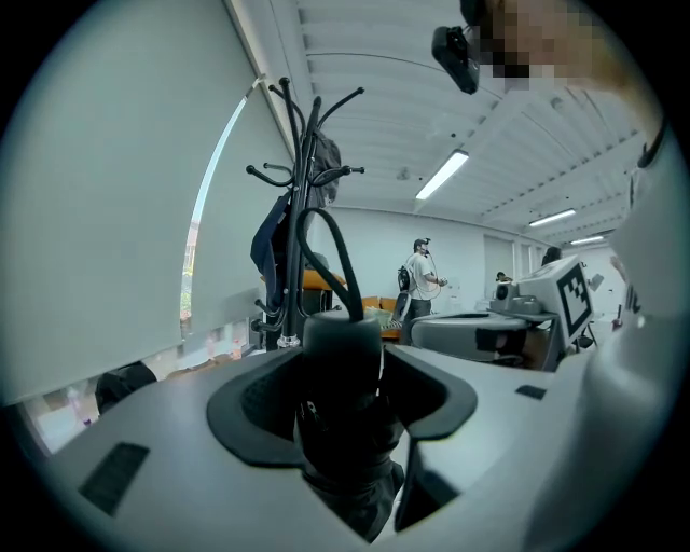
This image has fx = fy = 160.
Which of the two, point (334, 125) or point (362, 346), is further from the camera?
Point (334, 125)

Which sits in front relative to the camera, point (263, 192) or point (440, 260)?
Point (263, 192)

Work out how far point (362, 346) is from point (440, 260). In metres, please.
3.73 metres

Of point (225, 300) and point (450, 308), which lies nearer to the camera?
Point (225, 300)

